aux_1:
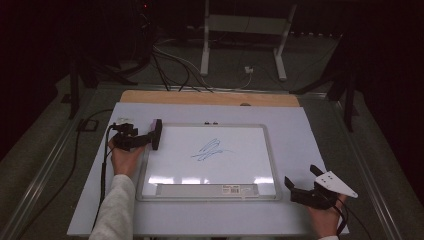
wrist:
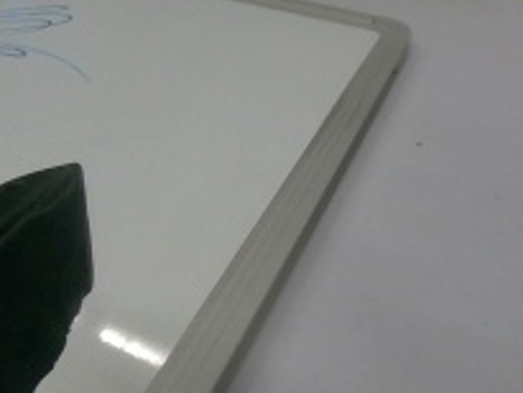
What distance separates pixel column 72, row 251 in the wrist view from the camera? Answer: 0.081 m
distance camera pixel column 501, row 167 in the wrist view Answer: 0.239 m
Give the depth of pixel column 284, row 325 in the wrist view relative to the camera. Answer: 0.183 m
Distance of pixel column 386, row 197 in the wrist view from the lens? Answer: 0.226 m
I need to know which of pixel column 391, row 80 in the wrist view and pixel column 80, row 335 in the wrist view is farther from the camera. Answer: pixel column 391, row 80 in the wrist view
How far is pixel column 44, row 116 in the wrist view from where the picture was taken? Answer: 0.257 m
